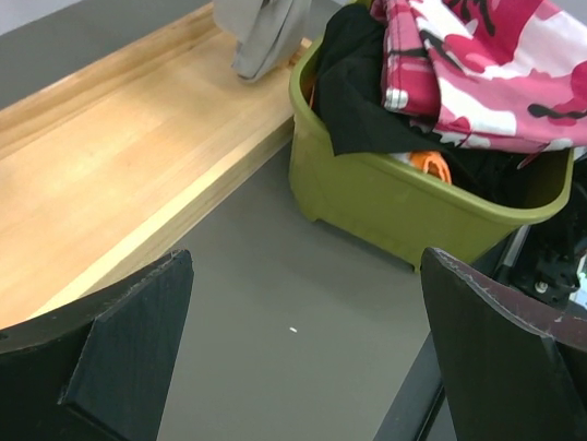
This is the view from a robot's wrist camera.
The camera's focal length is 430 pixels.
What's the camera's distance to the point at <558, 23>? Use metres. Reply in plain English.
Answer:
Looks like 0.400 m.
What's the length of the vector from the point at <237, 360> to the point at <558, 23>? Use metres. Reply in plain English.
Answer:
It comes to 0.451 m.
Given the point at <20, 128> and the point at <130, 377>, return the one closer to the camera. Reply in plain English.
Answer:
I'd say the point at <130, 377>.
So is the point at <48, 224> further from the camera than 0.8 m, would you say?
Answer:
No.
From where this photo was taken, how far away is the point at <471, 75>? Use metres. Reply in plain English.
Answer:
About 0.400 m from the camera.
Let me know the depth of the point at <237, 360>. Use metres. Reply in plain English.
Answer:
It's roughly 0.413 m from the lens.
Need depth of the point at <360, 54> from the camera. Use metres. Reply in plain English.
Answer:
Roughly 0.396 m.
